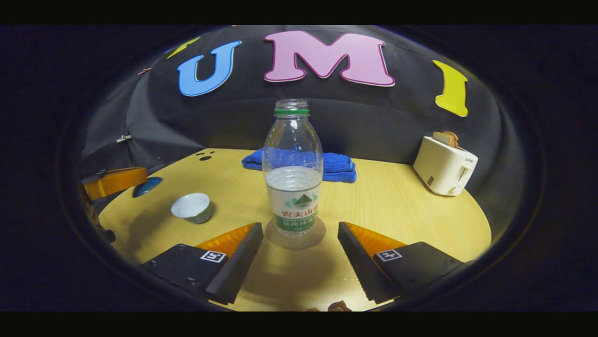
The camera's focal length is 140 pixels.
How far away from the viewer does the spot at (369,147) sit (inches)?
18 in
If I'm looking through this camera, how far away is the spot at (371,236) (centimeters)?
10 cm
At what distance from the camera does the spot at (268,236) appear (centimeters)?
19 cm
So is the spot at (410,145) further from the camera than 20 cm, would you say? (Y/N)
Y
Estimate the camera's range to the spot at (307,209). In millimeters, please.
157 mm
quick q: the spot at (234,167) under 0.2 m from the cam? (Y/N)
N
